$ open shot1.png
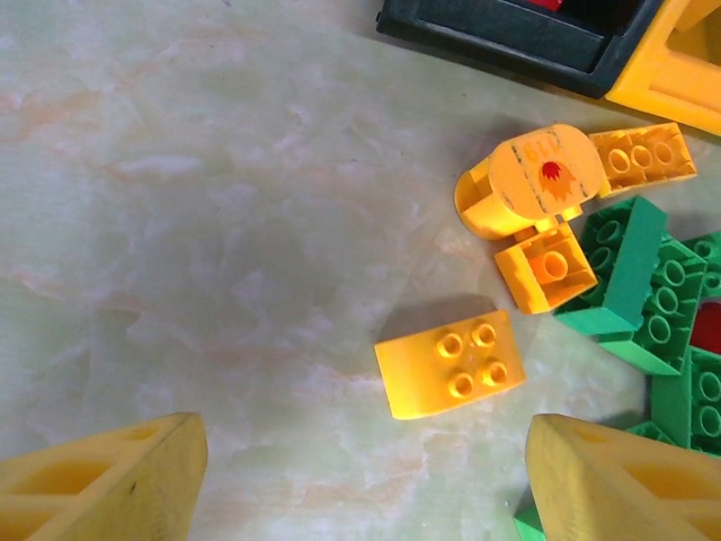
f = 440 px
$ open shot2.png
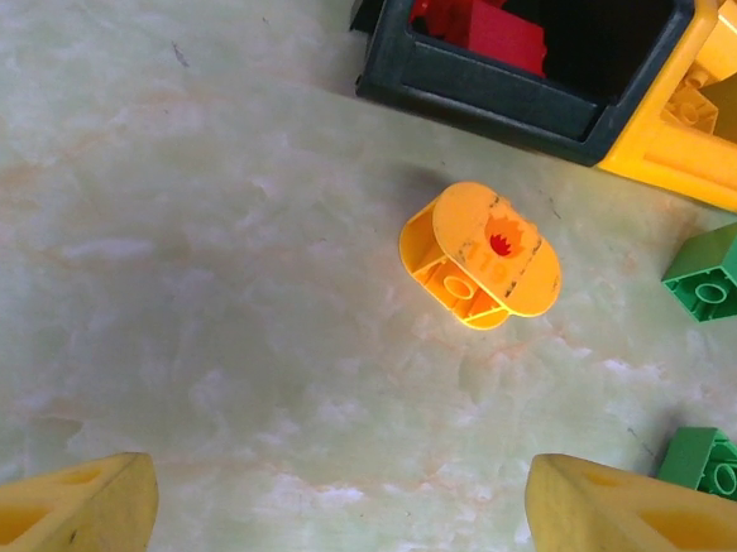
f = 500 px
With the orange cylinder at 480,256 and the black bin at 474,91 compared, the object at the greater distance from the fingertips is the black bin.
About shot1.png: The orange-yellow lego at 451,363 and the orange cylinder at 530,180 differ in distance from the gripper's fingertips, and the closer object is the orange-yellow lego.
